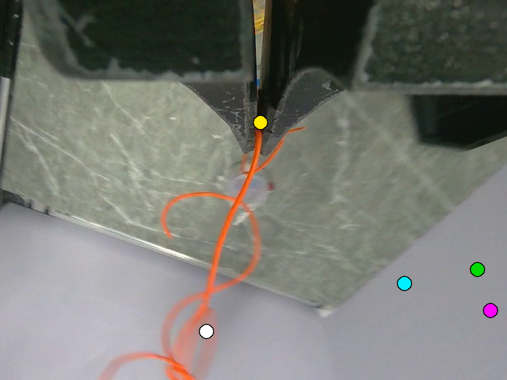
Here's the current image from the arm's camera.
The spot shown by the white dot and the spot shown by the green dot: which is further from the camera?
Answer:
From the camera's viewpoint, the farther of the spot shown by the white dot and the spot shown by the green dot is the spot shown by the white dot.
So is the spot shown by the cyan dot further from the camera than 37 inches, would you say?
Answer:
no
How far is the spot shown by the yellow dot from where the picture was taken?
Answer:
The camera sees the spot shown by the yellow dot at a depth of 4.3 inches.
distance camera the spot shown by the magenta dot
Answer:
In camera coordinates, the spot shown by the magenta dot has a depth of 19.4 inches.
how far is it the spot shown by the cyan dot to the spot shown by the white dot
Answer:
In the real scene, the spot shown by the cyan dot and the spot shown by the white dot are separated by 14.9 inches, point to point.
